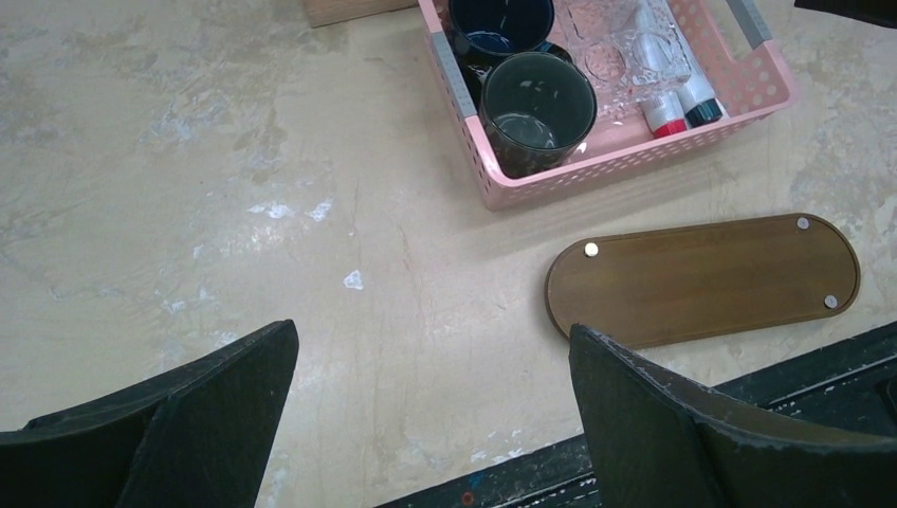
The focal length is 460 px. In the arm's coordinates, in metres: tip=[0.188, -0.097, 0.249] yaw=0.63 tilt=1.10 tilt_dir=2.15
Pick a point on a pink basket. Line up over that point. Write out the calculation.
Pink basket: pixel (755, 85)
Where the gripper would land: (414, 359)
Error right in the image ≈ 0.309 m
Error up in the image ≈ 0.250 m
Image right, in the arm's axes = (cos(yaw), sin(yaw)) = (cos(0.63), sin(0.63)) = (0.808, 0.589)
Image up, in the arm's axes = (-sin(yaw), cos(yaw)) = (-0.589, 0.808)
Move = error right × image right + error up × image up = 0.309 × (0.808, 0.589) + 0.250 × (-0.589, 0.808) = (0.102, 0.384) m
Goal = tip + move = (0.188, -0.097) + (0.102, 0.384) = (0.290, 0.287) m
Distance to move = √(0.102² + 0.384²) = 0.397 m
Already lined up (within 0.02 m)? 0.397 ≥ 0.02, so no
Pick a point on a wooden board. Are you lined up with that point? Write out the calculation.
Wooden board: pixel (680, 285)
Where the gripper would land: (414, 359)
Error right in the image ≈ 0.233 m
Error up in the image ≈ 0.065 m
Image right, in the arm's axes = (cos(yaw), sin(yaw)) = (cos(0.63), sin(0.63)) = (0.808, 0.589)
Image up, in the arm's axes = (-sin(yaw), cos(yaw)) = (-0.589, 0.808)
Move = error right × image right + error up × image up = 0.233 × (0.808, 0.589) + 0.065 × (-0.589, 0.808) = (0.150, 0.190) m
Goal = tip + move = (0.188, -0.097) + (0.150, 0.190) = (0.338, 0.093) m
Distance to move = √(0.150² + 0.190²) = 0.242 m
Lined up (within 0.02 m)? 0.242 ≥ 0.02, so no
